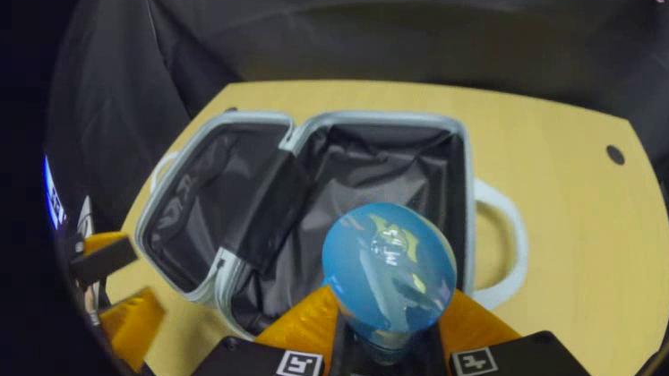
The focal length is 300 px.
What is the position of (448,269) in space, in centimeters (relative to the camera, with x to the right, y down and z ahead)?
(3.3, 2.8, 8.0)

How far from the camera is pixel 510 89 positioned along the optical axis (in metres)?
0.52

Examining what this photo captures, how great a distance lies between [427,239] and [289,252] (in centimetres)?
26.7

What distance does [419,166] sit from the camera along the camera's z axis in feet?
1.26

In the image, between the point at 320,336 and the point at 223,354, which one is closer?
the point at 223,354

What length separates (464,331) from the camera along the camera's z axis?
0.281 feet

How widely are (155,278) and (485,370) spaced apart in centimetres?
48.4

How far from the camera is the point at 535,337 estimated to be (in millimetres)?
65

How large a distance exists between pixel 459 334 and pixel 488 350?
0.062ft

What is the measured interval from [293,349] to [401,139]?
35.3 centimetres

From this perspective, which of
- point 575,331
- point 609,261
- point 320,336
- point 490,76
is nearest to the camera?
point 320,336

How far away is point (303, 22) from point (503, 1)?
0.41m

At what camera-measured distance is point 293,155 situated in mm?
359

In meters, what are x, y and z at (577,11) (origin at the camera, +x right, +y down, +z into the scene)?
(0.416, -0.362, 0.294)

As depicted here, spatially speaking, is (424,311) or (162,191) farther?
(162,191)

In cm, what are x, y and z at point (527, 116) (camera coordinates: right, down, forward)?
(34.8, -14.9, 44.1)

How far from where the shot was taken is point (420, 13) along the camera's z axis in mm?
464

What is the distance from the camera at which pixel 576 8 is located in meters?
0.29

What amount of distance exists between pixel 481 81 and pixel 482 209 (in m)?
0.37

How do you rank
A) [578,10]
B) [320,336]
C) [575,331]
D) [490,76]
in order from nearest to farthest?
[320,336] → [575,331] → [578,10] → [490,76]

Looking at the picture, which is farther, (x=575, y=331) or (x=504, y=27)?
(x=504, y=27)

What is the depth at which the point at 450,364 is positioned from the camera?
68mm

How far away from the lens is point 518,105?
18.32 inches
